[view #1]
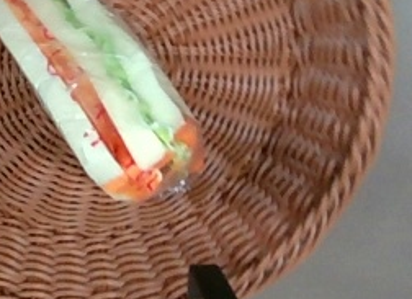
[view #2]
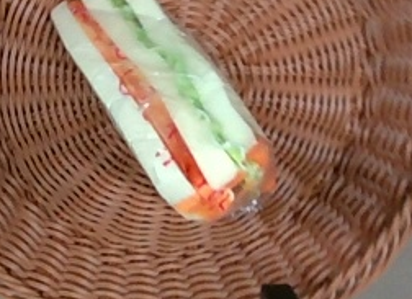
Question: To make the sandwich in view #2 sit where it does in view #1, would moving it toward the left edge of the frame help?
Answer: Yes.

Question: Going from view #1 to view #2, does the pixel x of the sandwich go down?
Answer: No.

